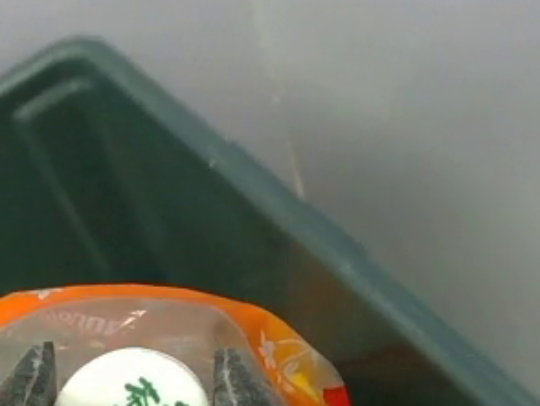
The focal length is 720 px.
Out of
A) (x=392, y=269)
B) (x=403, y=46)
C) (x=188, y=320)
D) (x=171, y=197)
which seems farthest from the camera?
(x=392, y=269)

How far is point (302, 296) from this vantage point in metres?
0.236

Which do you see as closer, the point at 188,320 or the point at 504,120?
the point at 188,320

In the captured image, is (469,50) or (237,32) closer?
(469,50)

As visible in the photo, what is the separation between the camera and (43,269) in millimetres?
364

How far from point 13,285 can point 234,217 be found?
6.53 inches

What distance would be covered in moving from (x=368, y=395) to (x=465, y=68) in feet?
0.467

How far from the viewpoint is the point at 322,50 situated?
374 millimetres

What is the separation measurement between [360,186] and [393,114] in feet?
0.275

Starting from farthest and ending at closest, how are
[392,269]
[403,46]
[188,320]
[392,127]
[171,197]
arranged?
[392,269] > [392,127] > [403,46] > [171,197] > [188,320]

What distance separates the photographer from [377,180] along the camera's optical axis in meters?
0.419

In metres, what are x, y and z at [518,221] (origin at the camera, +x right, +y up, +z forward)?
(0.111, -0.009, 0.343)

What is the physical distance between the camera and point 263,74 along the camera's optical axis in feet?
1.416

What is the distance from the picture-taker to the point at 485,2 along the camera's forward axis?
0.897 feet

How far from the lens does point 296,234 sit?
0.216 metres

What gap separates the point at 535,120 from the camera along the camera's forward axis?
0.964 feet

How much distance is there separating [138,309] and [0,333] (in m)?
0.035

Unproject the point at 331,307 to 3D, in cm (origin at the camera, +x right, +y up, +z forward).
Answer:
(1.8, -3.2, 22.2)

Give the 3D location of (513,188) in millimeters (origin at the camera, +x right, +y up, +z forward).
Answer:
(105, 5, 332)

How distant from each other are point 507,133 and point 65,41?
186 mm

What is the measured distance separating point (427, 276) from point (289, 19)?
0.176 metres

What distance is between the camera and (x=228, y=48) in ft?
1.329

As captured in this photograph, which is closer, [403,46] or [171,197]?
[171,197]
